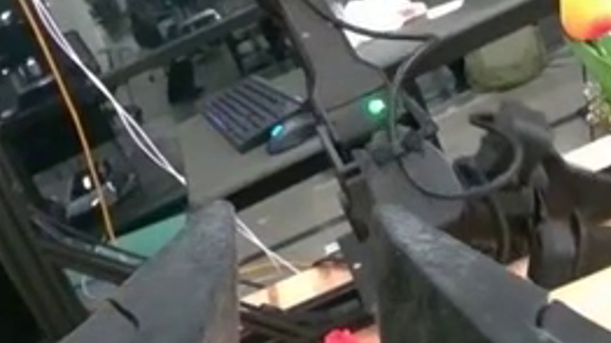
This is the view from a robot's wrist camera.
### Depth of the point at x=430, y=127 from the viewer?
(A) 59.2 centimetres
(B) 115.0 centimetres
(A)

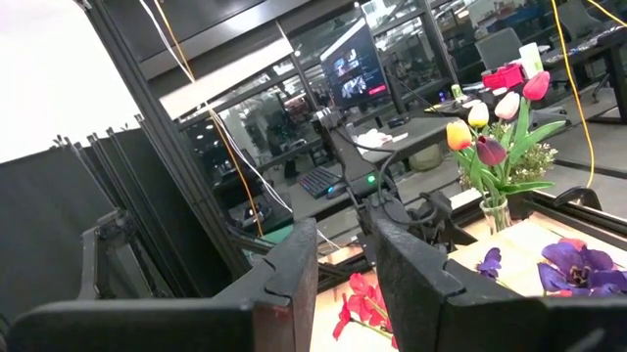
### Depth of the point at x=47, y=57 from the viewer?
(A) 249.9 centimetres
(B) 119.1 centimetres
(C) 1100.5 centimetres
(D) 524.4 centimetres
(A)

